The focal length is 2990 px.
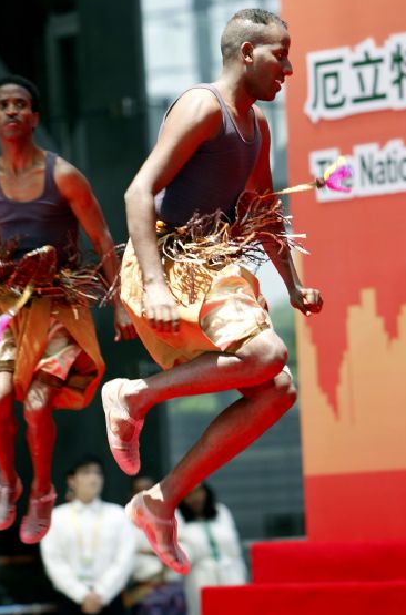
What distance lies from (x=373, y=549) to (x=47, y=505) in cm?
199

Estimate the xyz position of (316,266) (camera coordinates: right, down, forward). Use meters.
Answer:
(0.52, -0.19, 13.67)

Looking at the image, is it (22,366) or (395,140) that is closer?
(22,366)

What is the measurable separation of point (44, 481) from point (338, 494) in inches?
98.6

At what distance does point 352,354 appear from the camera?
533 inches

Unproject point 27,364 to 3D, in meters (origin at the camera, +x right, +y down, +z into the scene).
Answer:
(-0.66, 0.21, 11.15)

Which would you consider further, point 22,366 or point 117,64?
point 117,64

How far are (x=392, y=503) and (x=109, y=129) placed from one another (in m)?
8.23

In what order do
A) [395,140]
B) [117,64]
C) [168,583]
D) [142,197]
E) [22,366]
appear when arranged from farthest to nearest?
[117,64], [168,583], [395,140], [22,366], [142,197]

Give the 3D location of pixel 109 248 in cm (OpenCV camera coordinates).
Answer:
(-36, -23, 1148)

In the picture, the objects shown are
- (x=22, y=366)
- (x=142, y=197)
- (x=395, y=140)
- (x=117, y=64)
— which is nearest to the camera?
(x=142, y=197)

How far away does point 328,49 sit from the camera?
13.7m

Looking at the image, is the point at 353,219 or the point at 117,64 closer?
the point at 353,219

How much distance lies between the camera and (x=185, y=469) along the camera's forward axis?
9.48 m

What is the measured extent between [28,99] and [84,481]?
5.37 meters

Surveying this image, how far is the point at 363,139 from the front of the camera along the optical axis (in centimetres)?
1357

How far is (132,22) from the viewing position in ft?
69.8

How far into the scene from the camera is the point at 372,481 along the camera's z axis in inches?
532

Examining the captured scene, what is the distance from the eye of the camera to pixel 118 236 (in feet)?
67.2

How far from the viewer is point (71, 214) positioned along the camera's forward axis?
11.5 meters

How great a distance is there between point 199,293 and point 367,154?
436cm

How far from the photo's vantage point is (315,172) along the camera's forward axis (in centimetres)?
1374

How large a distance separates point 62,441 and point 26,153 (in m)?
9.76
